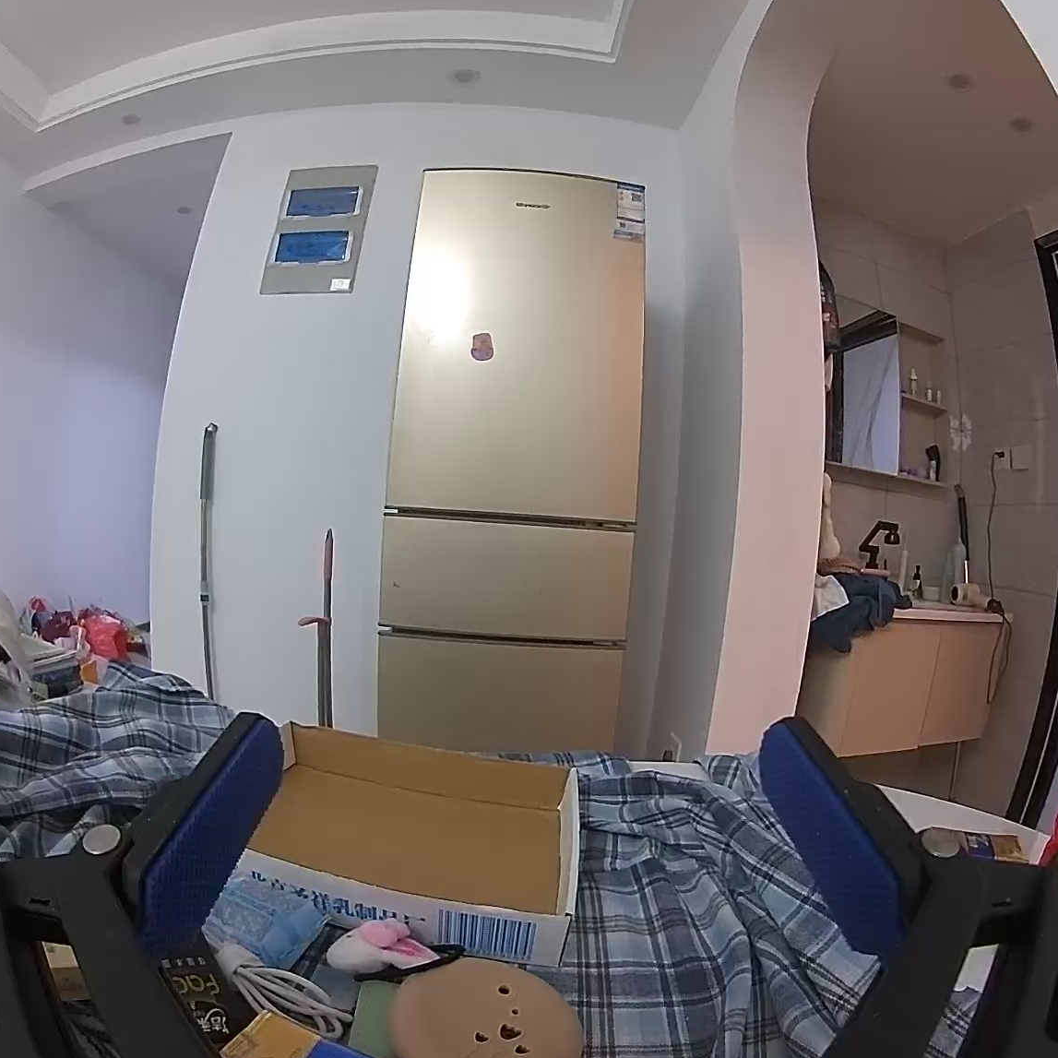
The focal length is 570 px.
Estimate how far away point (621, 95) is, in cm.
146.0
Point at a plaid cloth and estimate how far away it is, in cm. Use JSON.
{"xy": [711, 977], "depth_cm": 22.1}
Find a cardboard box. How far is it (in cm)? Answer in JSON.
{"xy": [465, 848], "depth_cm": 34.9}
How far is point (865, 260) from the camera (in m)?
1.608
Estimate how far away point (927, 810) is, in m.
0.383
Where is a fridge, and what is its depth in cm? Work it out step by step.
Position in the image: (517, 422)
Opposite edges: (390, 452), (636, 472)
Size in the image = √((636 − 390)² + (472 − 452)²) = 247 px
Actual size ≈ 50.9 cm
Depth = focal length × actual size ÷ size in the image = 570 × 50.9 ÷ 247 = 117.5 cm
